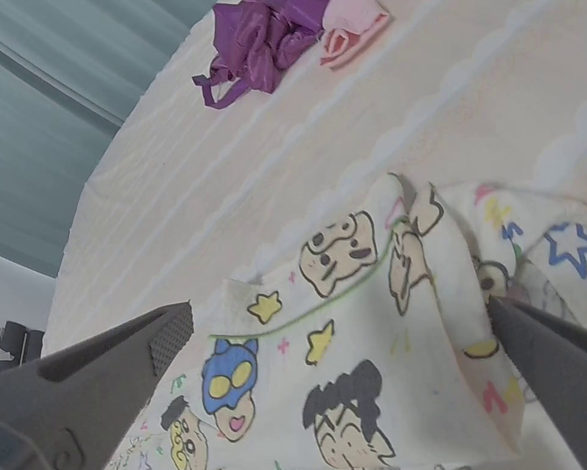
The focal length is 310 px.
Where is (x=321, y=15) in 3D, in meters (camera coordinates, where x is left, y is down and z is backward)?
(-0.022, -0.201, -0.242)

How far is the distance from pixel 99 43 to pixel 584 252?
167.2cm

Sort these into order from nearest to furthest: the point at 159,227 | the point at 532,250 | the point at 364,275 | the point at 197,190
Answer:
the point at 532,250 → the point at 364,275 → the point at 197,190 → the point at 159,227

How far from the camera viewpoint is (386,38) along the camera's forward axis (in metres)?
0.202

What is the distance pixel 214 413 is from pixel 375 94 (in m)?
0.226

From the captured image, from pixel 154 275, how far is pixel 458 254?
1.094ft

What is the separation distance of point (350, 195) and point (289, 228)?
2.00 inches

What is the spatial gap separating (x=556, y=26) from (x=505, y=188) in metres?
0.100

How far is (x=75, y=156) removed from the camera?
1521mm

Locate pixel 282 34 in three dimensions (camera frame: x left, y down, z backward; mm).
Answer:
(16, -201, -277)

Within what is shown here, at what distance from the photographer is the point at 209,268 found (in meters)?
0.273

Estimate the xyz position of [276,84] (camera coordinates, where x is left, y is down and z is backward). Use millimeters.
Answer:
(20, -152, -298)

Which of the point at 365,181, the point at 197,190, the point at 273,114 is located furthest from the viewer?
the point at 197,190

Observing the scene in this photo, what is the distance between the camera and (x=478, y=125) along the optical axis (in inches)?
5.27

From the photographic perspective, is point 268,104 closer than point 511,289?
No

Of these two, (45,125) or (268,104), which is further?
(45,125)

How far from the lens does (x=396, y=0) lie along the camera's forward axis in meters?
0.207

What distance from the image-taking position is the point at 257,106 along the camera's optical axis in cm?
31.4

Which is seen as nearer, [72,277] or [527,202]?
[527,202]

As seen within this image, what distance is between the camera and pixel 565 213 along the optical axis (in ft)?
0.313

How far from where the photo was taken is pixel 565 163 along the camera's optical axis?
0.100 meters

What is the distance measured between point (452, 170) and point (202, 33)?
901mm

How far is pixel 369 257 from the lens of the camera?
0.484 ft
